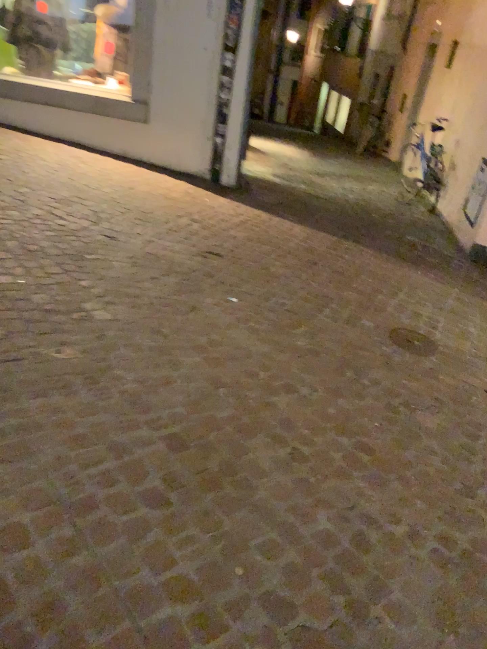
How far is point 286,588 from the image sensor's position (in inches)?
60.2

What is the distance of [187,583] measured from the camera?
4.80 feet

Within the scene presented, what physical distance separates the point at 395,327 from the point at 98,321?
185 cm

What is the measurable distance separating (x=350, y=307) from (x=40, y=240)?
6.58 feet

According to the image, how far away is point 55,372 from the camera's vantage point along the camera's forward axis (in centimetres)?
217

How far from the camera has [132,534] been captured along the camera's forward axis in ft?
5.10

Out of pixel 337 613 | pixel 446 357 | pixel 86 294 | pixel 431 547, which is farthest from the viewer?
pixel 446 357

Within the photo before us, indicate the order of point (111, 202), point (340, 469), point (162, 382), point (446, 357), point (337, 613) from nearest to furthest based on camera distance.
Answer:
point (337, 613) → point (340, 469) → point (162, 382) → point (446, 357) → point (111, 202)

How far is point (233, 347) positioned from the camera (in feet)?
8.94

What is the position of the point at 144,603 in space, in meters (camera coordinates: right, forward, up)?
(-0.25, 1.37, -0.73)

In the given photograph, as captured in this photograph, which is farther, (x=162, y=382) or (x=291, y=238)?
(x=291, y=238)

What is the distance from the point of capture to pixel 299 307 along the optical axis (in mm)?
3365

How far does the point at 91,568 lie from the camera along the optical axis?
4.67 ft

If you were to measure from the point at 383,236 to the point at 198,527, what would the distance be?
3842 millimetres

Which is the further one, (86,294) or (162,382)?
(86,294)

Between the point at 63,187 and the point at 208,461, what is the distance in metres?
3.15

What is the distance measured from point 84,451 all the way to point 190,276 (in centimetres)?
176

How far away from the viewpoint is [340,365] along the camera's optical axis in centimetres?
283

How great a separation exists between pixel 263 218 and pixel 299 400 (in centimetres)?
258

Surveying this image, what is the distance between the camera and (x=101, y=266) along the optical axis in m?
3.22

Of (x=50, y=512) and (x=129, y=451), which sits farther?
(x=129, y=451)

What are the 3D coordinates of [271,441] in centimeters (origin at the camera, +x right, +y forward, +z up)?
(11, 212, -49)

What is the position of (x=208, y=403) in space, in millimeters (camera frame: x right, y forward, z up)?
(-144, 2244, -356)
